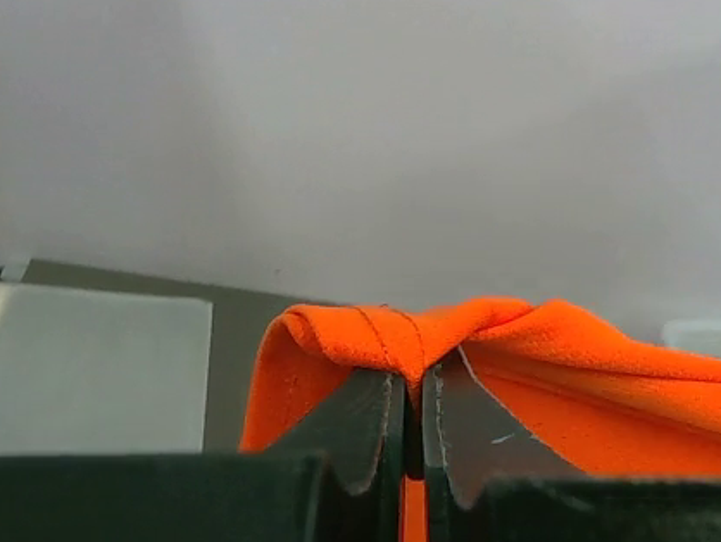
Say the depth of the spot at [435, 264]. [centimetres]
Somewhere near 87.2 centimetres.
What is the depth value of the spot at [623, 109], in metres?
0.718 metres, roughly.
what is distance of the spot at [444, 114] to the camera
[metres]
Maybe 0.719 metres.
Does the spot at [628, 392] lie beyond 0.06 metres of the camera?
yes
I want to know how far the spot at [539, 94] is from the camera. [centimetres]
Close to 70.4 centimetres.
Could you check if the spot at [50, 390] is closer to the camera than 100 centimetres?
yes
